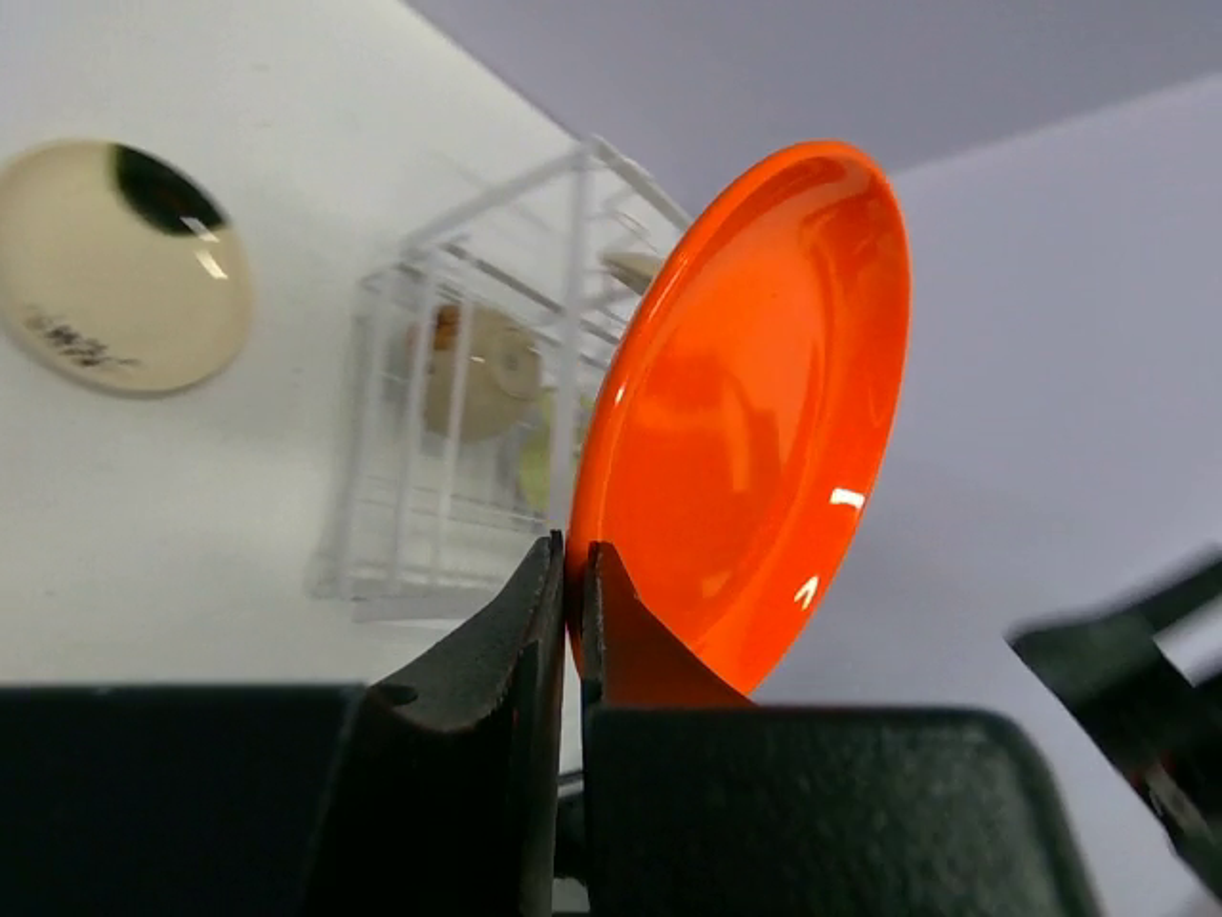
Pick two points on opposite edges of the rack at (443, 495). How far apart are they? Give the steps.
Real size ≈ 36.1 cm
Edge pixels: (376, 617), (563, 155)
Size in the image = sqrt((563 - 376)^2 + (617 - 155)^2) = 498 px
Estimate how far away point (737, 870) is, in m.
0.029
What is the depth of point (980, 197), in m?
0.862
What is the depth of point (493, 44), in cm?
72.5
